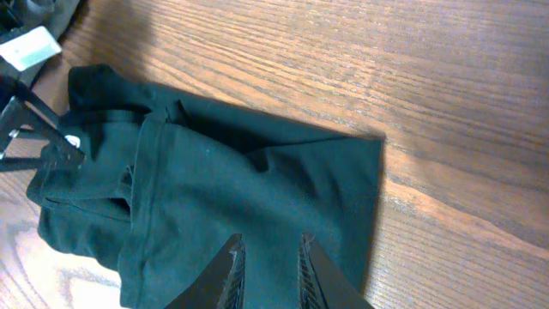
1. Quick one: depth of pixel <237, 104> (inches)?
Approx. 11.3 in.
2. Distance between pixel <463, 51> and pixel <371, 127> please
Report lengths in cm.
Approx. 9.7 cm.
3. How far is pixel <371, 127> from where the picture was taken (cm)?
Approx. 24.2 cm.
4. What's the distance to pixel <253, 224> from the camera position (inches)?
Approx. 10.0 in.
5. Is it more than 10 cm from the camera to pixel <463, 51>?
Yes.
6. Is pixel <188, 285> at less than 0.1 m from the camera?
No.
